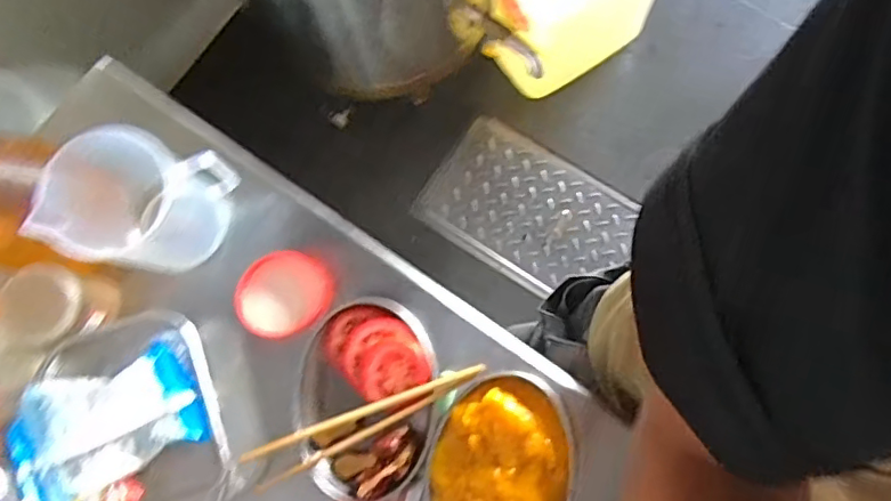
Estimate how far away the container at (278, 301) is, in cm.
64.0
